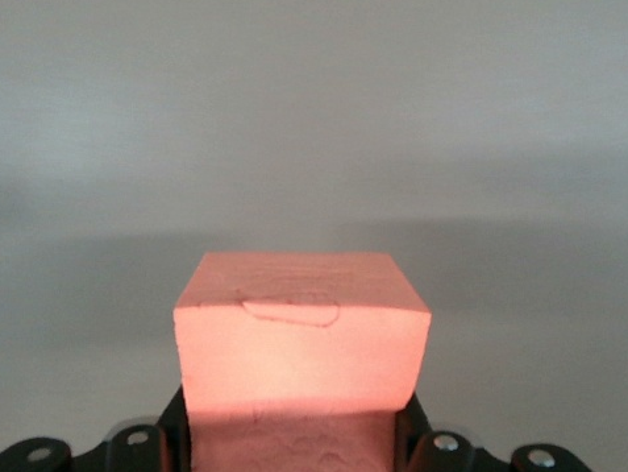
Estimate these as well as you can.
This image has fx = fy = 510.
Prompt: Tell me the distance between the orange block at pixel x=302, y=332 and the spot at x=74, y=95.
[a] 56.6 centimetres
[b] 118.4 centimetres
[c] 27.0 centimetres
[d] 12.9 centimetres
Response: [c]

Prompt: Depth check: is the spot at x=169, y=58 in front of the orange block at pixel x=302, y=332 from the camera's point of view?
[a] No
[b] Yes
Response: [a]

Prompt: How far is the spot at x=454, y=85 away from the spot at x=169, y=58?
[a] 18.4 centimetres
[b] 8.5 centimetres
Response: [a]

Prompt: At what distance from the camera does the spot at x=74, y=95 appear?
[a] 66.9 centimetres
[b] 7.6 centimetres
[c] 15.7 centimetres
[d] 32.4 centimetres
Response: [d]

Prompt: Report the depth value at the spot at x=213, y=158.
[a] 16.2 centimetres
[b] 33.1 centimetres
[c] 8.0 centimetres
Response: [b]

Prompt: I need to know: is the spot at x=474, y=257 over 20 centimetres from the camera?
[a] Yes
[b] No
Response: [a]

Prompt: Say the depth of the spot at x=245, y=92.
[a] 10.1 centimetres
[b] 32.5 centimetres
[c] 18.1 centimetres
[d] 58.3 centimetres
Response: [b]

